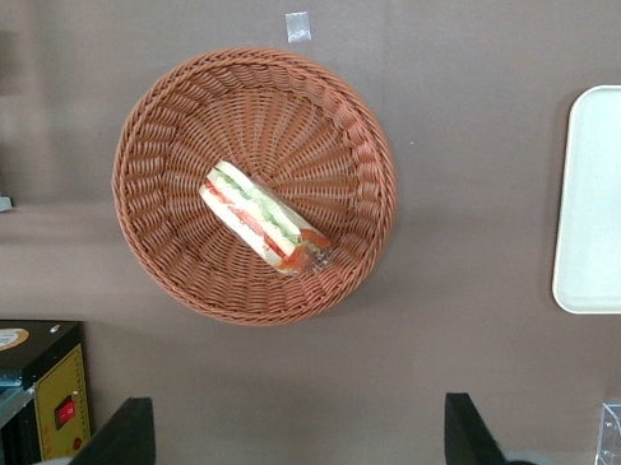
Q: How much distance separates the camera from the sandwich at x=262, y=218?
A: ~47.7 cm
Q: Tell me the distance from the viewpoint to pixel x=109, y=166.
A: ~57.7 cm
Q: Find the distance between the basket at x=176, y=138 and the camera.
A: ~55.0 cm
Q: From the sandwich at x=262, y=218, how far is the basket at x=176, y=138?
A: ~15.4 cm
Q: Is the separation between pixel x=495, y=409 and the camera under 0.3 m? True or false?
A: false
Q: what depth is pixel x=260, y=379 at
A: ~62.6 cm
